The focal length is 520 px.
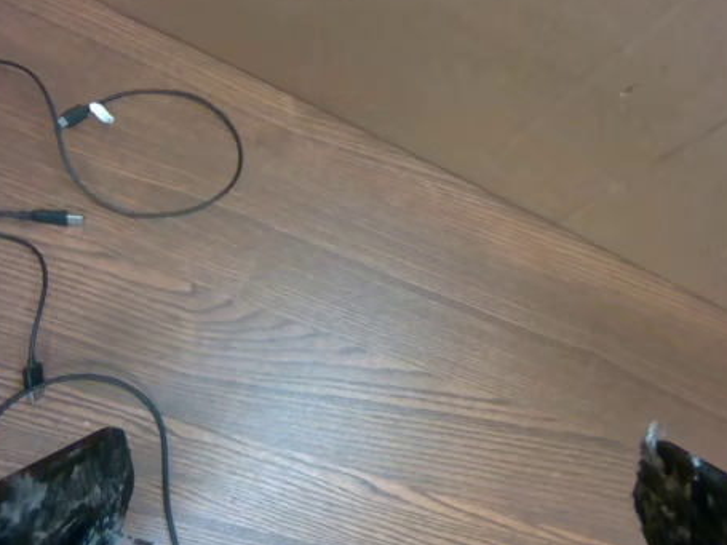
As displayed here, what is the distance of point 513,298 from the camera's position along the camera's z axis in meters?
0.64

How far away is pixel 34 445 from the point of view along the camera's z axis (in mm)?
433

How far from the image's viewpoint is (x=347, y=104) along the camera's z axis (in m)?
0.60

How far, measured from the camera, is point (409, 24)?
485 mm

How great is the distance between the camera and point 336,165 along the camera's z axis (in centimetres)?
60.9

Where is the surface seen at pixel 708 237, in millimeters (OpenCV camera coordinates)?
(441, -45, 636)

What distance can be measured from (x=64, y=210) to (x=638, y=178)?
0.60 meters

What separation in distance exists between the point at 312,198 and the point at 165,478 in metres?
0.31

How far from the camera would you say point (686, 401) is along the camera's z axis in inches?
27.27

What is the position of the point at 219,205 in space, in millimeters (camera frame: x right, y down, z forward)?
(-148, -69, 546)

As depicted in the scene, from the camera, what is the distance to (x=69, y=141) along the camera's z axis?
0.51 m

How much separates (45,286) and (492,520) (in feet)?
1.62

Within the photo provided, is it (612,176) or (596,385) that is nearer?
(612,176)

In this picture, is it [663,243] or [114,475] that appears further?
[663,243]

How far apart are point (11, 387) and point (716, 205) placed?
73.5cm

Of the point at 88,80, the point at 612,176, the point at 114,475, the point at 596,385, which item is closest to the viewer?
the point at 114,475

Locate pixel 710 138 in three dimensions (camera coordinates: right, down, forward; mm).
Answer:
(347, -134, 499)

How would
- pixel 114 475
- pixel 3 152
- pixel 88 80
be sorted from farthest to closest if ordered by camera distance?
1. pixel 88 80
2. pixel 3 152
3. pixel 114 475

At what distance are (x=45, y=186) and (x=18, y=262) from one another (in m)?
0.08

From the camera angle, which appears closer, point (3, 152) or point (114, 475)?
point (114, 475)

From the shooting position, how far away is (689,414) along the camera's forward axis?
0.69 meters

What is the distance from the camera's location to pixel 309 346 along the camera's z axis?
0.53 m

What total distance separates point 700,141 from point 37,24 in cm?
67.9
